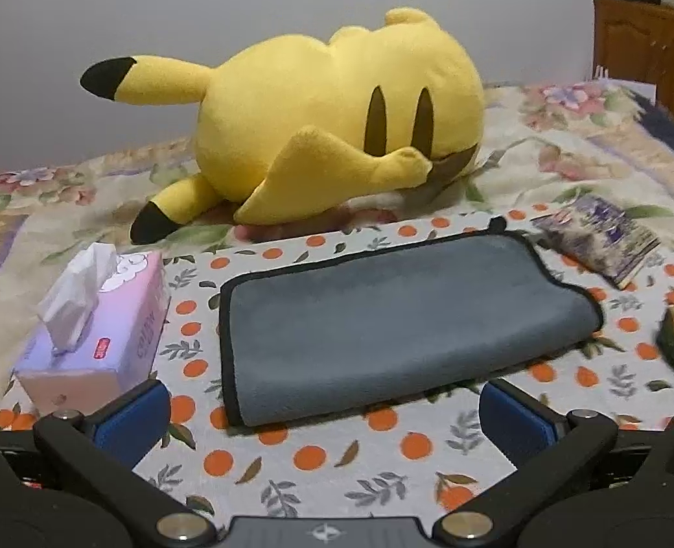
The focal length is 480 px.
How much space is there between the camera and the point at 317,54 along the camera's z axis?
1.843 feet

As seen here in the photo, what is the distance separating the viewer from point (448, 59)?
55.2 cm

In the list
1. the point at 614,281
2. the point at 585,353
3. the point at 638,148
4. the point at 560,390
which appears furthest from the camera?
the point at 638,148

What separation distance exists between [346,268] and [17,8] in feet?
5.183

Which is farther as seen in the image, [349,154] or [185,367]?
[349,154]

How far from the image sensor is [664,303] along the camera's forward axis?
38.2cm

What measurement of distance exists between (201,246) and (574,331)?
16.48 inches

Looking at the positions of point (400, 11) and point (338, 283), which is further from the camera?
point (400, 11)

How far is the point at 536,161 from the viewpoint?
70.1 cm

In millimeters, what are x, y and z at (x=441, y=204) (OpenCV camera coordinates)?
(139, -92, 627)

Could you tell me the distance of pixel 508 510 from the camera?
6.4cm

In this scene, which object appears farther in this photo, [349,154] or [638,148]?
[638,148]

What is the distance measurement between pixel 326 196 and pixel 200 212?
194mm

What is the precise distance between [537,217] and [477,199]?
6.02 inches

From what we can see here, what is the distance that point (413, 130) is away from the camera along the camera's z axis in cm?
56.6

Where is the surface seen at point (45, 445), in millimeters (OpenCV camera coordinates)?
(-58, 34, 78)

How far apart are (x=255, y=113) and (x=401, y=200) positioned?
222mm

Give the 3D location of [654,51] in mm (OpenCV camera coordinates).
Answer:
(1106, -767, 1271)

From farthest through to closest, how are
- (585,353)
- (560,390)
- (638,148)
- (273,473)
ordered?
(638,148) → (585,353) → (560,390) → (273,473)

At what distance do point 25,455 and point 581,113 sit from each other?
3.362 feet

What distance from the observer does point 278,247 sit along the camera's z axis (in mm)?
518

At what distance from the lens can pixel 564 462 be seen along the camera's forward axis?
7.6cm

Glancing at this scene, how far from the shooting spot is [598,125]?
0.821 metres
